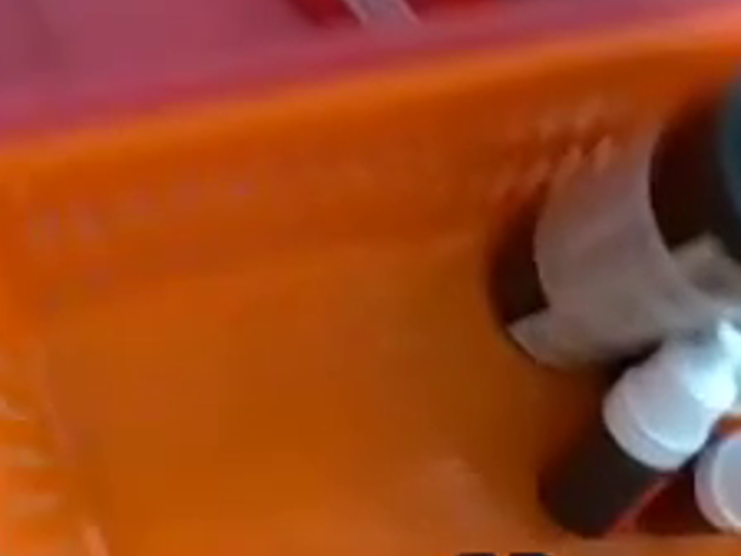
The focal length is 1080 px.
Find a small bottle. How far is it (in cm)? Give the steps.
Pixel: (676, 395)
Endpoints: (610, 388), (682, 461)
Size in pixels = sqrt((682 - 610)^2 + (461 - 388)^2) = 103 px
Physical size: about 1.7 cm
Distance from the camera = focal length * physical size / size in pixels = 1080 * 1.7 / 103 = 17.8 cm
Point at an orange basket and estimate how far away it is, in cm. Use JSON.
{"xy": [256, 421], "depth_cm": 19.3}
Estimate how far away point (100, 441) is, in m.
0.182
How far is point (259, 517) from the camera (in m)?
0.191
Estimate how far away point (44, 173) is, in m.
0.129
